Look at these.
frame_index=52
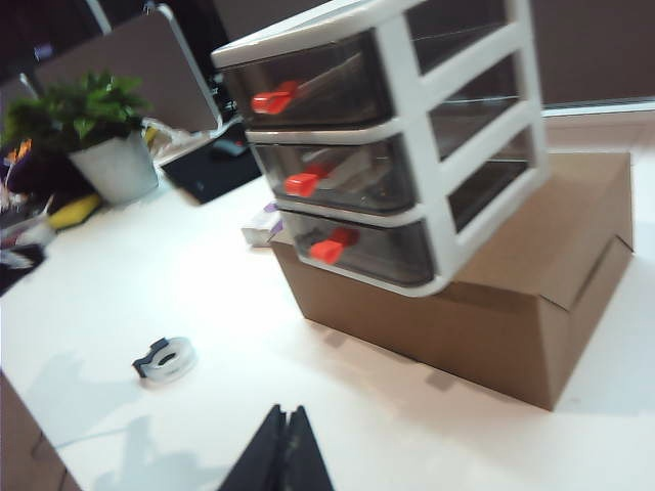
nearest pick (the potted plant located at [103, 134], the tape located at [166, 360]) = tape
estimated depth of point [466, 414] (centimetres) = 31.4
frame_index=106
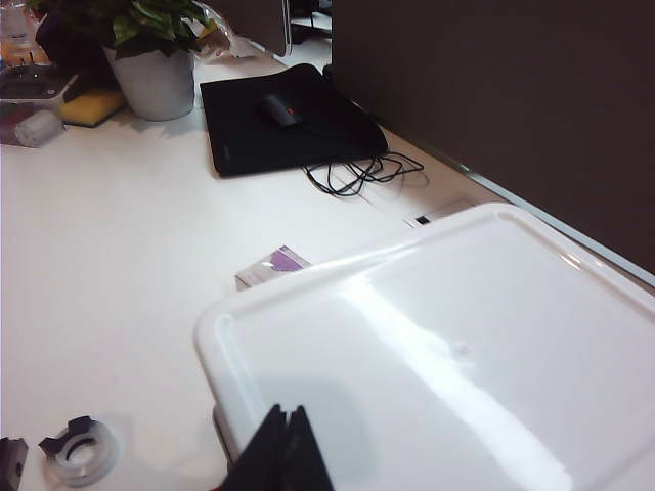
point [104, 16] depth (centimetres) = 73.6
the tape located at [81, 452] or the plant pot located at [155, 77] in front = tape
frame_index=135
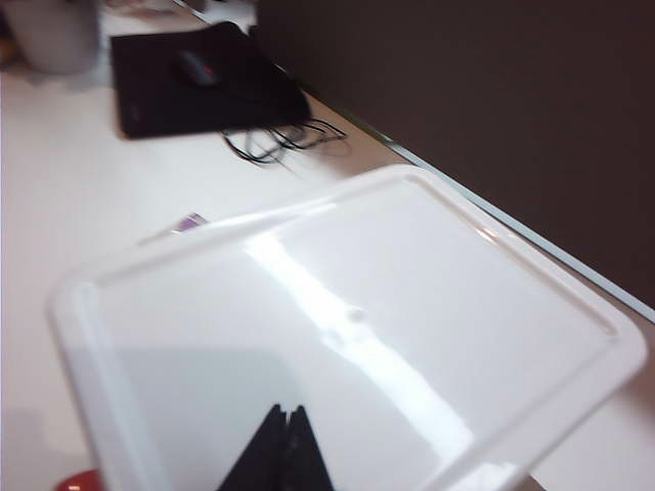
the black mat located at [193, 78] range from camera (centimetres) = 76.0
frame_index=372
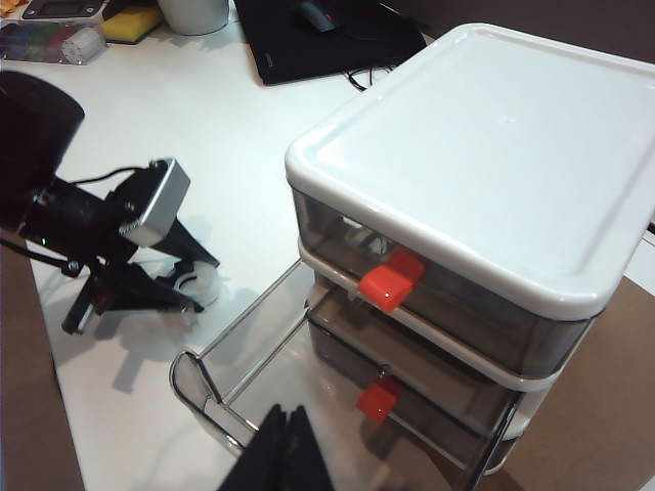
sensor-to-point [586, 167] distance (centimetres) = 18.3
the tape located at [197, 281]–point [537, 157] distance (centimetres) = 33.8
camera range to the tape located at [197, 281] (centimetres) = 44.3
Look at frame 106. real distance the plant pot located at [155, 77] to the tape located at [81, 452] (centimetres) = 64.0
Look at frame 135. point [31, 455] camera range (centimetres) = 34.6
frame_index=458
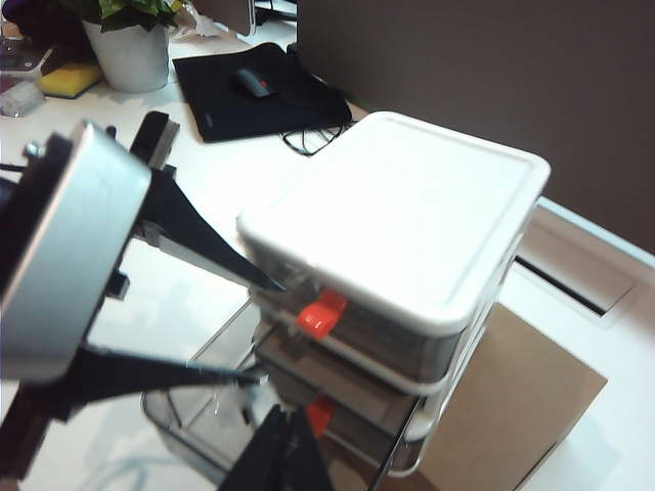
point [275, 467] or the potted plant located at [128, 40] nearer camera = point [275, 467]
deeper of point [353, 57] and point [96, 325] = point [353, 57]
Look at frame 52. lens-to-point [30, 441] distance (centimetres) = 42.6
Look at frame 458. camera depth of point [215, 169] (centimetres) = 74.7
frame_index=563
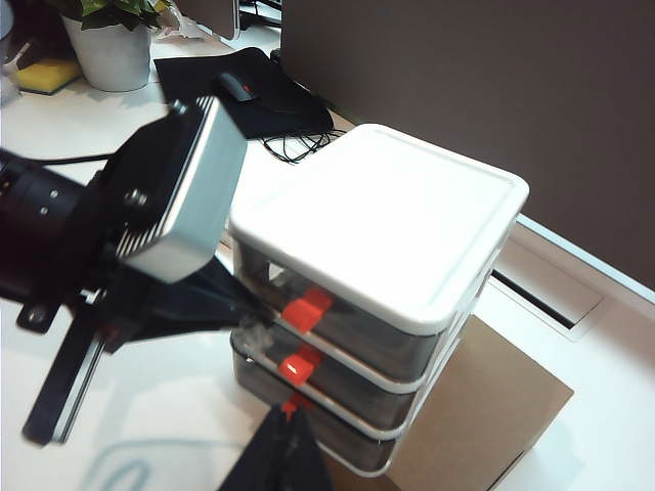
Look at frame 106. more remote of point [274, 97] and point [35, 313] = point [274, 97]
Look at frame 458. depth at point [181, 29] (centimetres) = 120.2
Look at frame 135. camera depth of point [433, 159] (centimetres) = 64.0
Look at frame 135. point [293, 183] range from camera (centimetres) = 63.4
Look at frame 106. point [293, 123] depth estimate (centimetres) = 80.5
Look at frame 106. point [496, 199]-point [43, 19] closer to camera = point [496, 199]
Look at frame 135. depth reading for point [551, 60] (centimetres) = 46.1
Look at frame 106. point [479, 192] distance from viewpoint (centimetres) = 69.5
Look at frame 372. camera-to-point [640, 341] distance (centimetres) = 30.2
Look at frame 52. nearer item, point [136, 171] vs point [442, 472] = point [442, 472]
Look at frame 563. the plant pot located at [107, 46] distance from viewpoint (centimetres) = 85.7
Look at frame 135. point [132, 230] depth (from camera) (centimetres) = 53.4
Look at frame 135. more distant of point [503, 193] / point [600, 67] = point [503, 193]
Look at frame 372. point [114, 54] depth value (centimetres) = 85.5
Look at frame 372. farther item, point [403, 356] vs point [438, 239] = point [403, 356]
